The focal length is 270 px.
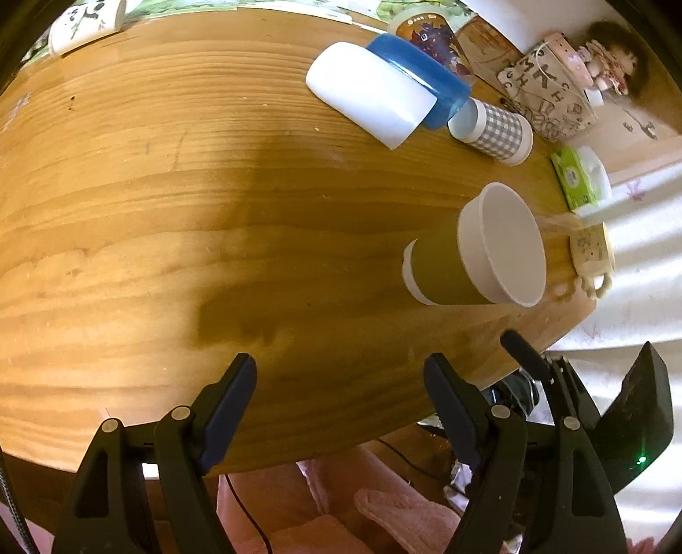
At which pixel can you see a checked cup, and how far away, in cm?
[495, 129], 21.8 cm

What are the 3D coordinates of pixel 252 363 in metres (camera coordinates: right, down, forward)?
(-0.038, 0.036, 0.106)

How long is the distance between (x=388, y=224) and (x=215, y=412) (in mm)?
165

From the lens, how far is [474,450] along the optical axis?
2.40 inches

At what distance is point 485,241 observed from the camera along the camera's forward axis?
4.44 inches

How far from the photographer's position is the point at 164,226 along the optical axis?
5.25 inches

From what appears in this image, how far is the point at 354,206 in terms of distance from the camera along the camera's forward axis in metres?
0.186

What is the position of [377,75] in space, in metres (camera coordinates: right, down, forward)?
(0.027, -0.145, 0.154)

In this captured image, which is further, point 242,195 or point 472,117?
point 472,117

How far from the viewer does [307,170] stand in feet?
0.580

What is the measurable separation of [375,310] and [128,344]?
156 millimetres

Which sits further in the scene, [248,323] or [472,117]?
[472,117]

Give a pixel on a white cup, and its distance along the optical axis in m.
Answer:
[368,96], 0.159 m

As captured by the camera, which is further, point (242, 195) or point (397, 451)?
point (397, 451)

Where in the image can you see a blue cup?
[421,78]

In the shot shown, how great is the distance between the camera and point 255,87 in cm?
17.3

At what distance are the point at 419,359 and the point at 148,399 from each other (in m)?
0.181

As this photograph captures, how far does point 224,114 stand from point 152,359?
170 millimetres

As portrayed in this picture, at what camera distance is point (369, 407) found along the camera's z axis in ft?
0.537

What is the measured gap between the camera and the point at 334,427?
0.152m
